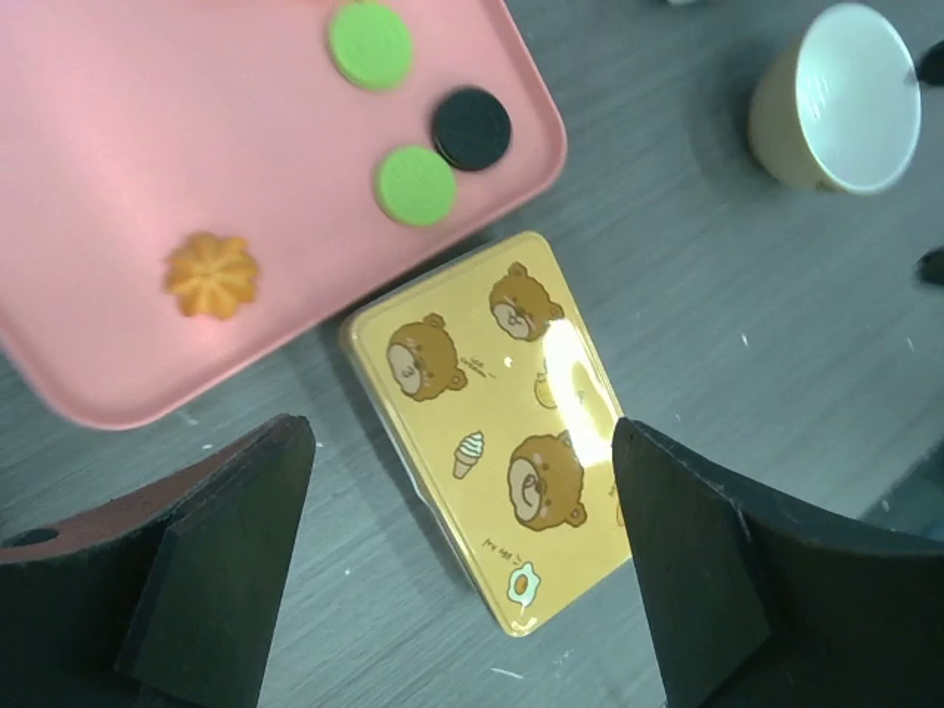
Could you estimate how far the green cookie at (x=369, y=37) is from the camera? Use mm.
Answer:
Roughly 307 mm.
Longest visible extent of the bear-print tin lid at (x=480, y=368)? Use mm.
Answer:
Roughly 188 mm.
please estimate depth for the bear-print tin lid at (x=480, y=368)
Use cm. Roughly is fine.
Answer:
Roughly 29 cm.
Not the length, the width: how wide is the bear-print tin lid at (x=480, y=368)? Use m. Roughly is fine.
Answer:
Roughly 0.12 m.
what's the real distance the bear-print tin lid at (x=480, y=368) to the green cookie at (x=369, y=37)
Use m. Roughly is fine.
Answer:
Roughly 0.19 m.
